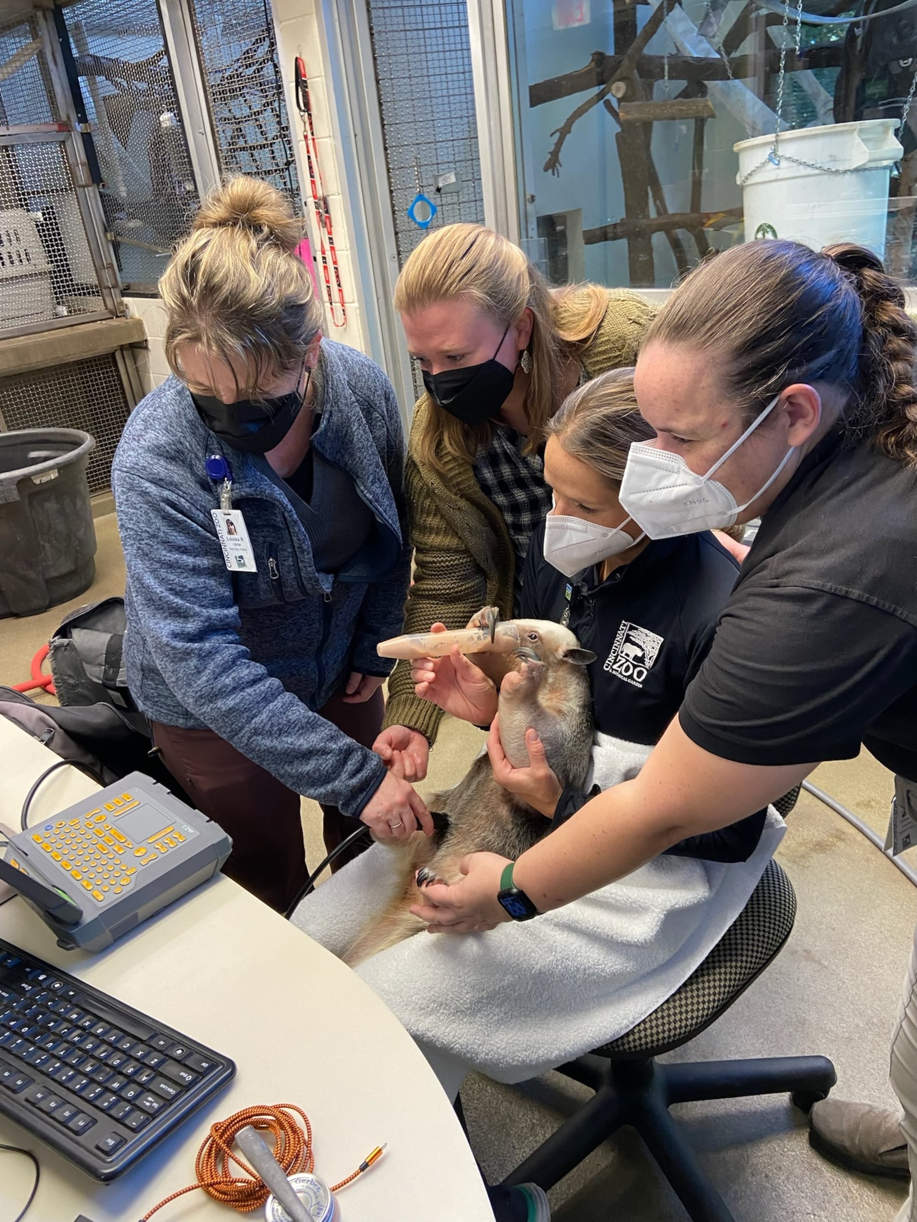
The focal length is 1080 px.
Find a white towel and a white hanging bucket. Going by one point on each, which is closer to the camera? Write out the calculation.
White towel: at (545, 956), depth ≈ 119.0 cm
White hanging bucket: at (821, 184), depth ≈ 211.7 cm
Compare the depths: 119.0 < 211.7
Closer to the camera: white towel
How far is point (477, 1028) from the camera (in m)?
1.180
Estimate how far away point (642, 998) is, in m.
1.189
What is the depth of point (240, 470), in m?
1.358
